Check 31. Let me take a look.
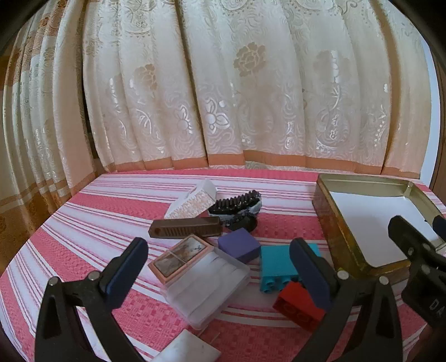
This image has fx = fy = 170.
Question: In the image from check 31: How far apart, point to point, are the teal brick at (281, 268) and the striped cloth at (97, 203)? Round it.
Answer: 39 cm

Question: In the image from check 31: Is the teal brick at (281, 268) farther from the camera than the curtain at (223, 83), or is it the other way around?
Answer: the curtain

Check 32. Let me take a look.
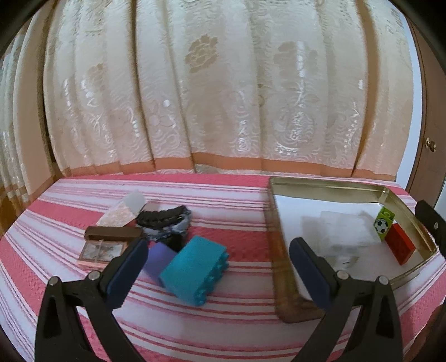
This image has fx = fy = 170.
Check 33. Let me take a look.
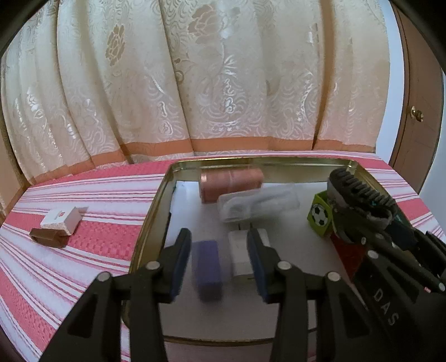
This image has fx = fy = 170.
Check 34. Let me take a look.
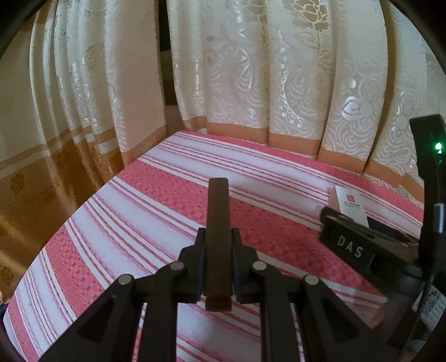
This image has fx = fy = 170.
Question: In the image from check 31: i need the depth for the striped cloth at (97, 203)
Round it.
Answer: 33 cm

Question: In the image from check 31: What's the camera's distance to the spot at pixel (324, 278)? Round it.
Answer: 6 cm

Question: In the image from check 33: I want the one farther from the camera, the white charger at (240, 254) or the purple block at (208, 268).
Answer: the white charger

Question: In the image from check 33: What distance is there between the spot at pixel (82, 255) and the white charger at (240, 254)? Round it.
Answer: 20 cm

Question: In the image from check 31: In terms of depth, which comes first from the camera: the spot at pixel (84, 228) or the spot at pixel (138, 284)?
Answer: the spot at pixel (138, 284)

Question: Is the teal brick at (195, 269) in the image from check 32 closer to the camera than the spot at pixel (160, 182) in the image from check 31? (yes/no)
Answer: yes

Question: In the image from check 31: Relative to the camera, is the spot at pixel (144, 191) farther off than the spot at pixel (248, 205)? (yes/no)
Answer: yes

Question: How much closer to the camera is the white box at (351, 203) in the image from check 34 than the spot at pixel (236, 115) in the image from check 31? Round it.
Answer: 21 cm

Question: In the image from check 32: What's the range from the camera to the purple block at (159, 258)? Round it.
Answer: 17 cm

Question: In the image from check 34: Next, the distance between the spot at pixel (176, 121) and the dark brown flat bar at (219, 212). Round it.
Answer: 32 cm

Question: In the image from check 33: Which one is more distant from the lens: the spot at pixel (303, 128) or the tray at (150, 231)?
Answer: the spot at pixel (303, 128)

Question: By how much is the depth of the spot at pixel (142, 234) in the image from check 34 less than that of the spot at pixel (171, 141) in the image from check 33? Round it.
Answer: 15 cm

